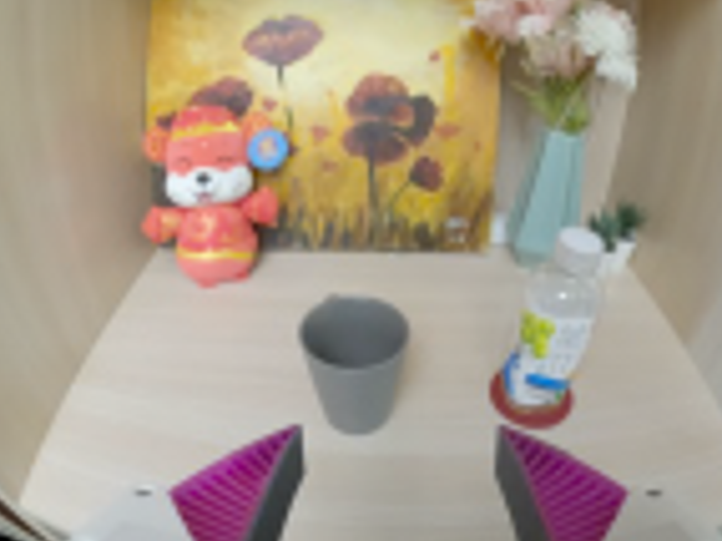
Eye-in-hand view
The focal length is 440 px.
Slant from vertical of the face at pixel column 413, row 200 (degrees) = 11
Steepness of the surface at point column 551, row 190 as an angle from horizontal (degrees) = 85
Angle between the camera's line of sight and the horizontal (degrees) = 34
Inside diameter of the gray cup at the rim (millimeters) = 83
